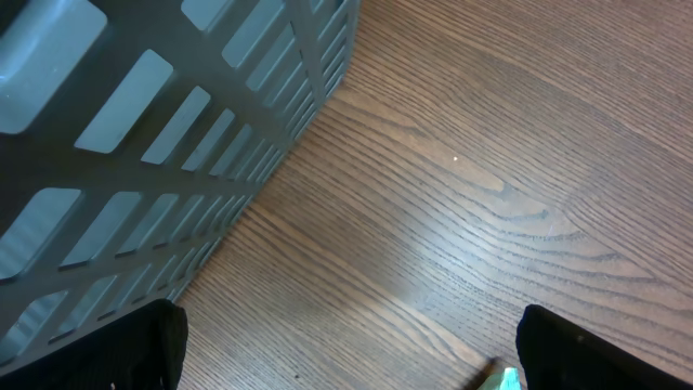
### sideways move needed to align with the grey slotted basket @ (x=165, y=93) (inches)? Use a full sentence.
Lining my fingers up with the grey slotted basket @ (x=165, y=93) takes a sideways move of 2.0 in to the left.

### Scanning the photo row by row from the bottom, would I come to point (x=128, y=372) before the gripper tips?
Yes.

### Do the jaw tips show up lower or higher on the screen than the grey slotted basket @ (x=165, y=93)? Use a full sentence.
In the 2D image, the jaw tips appear lower than the grey slotted basket @ (x=165, y=93).

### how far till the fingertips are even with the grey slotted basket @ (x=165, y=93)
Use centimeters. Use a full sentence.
Depth-wise, along the approach, the grey slotted basket @ (x=165, y=93) lies in front of the fingers by 2.8 cm.

